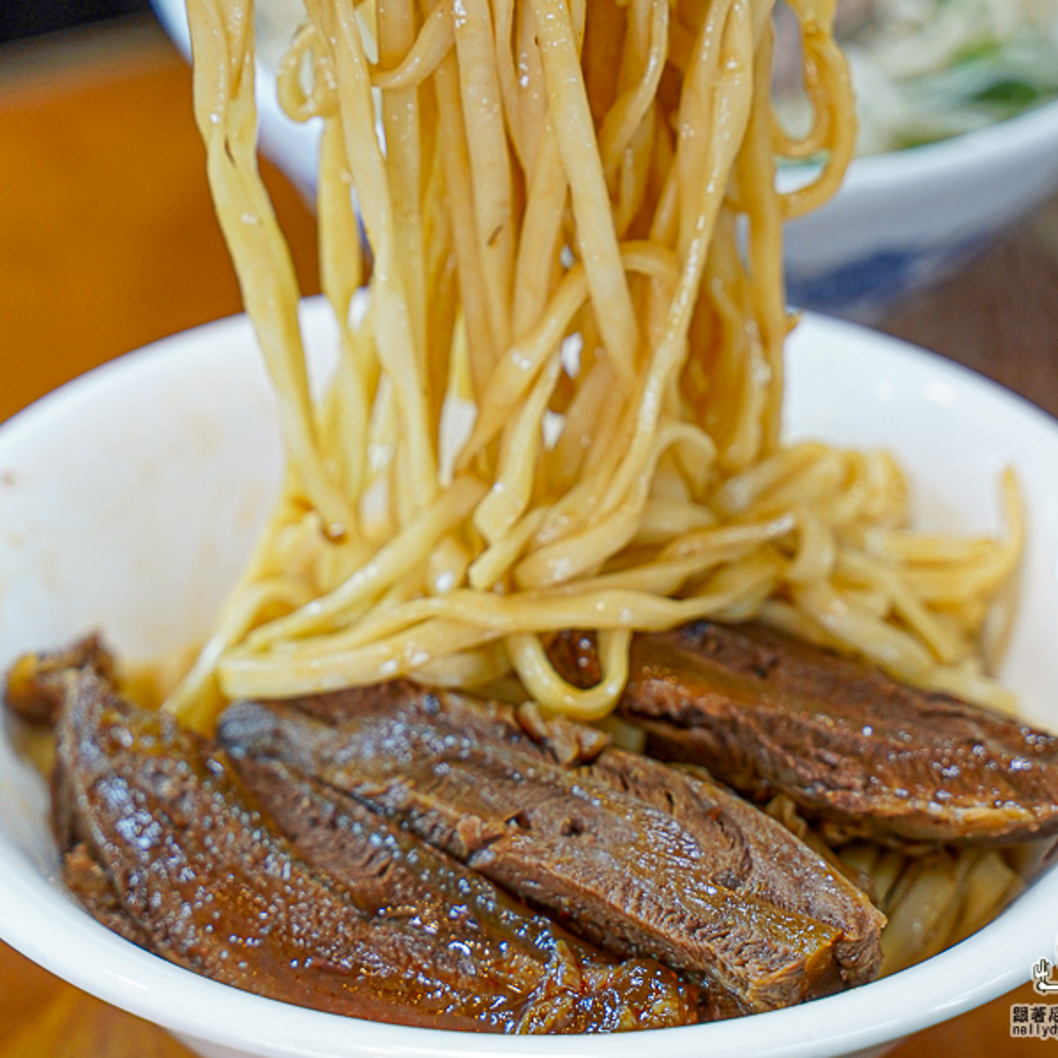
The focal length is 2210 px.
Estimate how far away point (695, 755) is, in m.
0.26
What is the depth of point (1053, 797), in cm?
24.3
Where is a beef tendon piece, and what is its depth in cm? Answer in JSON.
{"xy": [583, 832], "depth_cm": 24.4}
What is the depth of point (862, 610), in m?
0.28
